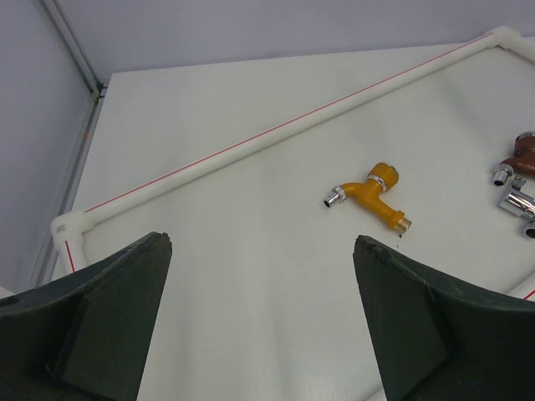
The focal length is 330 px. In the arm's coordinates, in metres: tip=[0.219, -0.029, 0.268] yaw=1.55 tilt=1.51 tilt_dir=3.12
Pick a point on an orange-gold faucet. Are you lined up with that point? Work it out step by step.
Orange-gold faucet: at (383, 177)
Where the gripper would land if it went straight down: (273, 357)
Offset right in the image ~ 0.156 m
Offset up in the image ~ 0.219 m
Image right, in the arm's axes = (cos(yaw), sin(yaw)) = (cos(1.55), sin(1.55)) = (0.021, 1.000)
Image up, in the arm's axes = (-sin(yaw), cos(yaw)) = (-1.000, 0.021)
Move = offset right * image right + offset up * image up = 0.156 * (0.021, 1.000) + 0.219 * (-1.000, 0.021) = (-0.216, 0.161) m
Target = tip + move = (0.219, -0.029) + (-0.216, 0.161) = (0.003, 0.132) m
Distance to move = sqrt((-0.216)**2 + 0.161**2) = 0.269 m
Lined up (within 0.02 m)? 0.269 >= 0.02, so no
